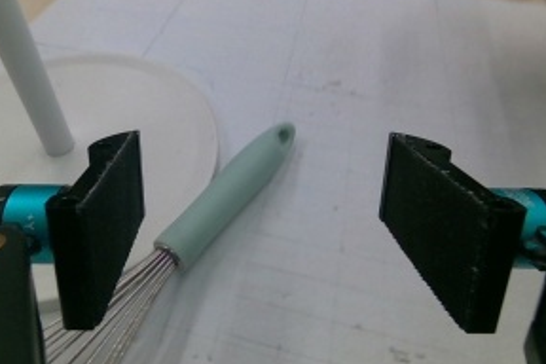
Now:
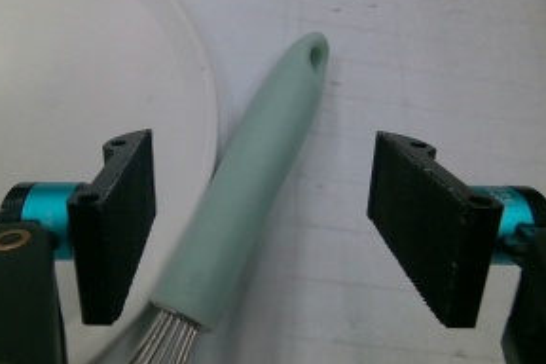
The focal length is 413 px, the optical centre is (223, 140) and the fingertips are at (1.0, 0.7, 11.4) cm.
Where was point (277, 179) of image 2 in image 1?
[247, 199]
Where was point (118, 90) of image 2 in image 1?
[160, 145]
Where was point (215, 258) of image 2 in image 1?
[196, 225]
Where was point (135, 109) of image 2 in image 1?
[168, 156]
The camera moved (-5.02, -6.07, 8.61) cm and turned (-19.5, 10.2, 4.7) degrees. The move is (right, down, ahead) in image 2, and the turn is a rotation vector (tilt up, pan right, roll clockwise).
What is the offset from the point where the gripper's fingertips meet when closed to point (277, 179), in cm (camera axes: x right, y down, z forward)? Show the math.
In image 1: (247, 199)
Lens distortion: small
Corrected for the turn = (247, 199) rotated by (19.5, -10.2, -4.7) degrees = (171, 58)
Shift in y = 58 - 179 = -121 px
Pixels from centre = 58 - 140 = -82 px
Depth = (focal length · move down - pixels from centre · move ahead) / shift = (413 · (-6.07) - (-82) · 8.61) / (-121) = (-2506.91 - (-706.02)) / (-121) = -1800.89 / (-121) = 14.9 cm
Right of the camera = (x - centre x) · depth / focal length = (277 - 223) · 14.9 / 413 = 1.9 cm
Down from the camera = (y - centre y) · depth / focal length = (179 - 140) · 14.9 / 413 = 1.4 cm
Offset = (right, down, depth) - fingertips = (1.9, 1.4, 14.9) - (1.0, 0.7, 11.4) = (0.9, 0.7, 3.5) cm
Would closing now pinch that exact spot? no
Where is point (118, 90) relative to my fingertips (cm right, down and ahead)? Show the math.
In image 1: (160, 145)
Lens distortion: small
Corrected for the turn = (160, 145) rotated by (19.5, -10.2, -4.7) degrees = (70, 5)
Shift in y = 5 - 90 = -85 px
Pixels from centre = 5 - 140 = -135 px
Depth = (focal length · move down - pixels from centre · move ahead) / shift = (413 · (-6.07) - (-135) · 8.61) / (-85) = (-2506.91 - (-1162.35)) / (-85) = -1344.56 / (-85) = 15.8 cm
Right of the camera = (x - centre x) · depth / focal length = (118 - 223) · 15.8 / 413 = -4.0 cm
Down from the camera = (y - centre y) · depth / focal length = (90 - 140) · 15.8 / 413 = -1.9 cm
Offset = (right, down, depth) - fingertips = (-4.0, -1.9, 15.8) - (1.0, 0.7, 11.4) = (-5.0, -2.6, 4.4) cm
Would closing now pinch that exact spot? no
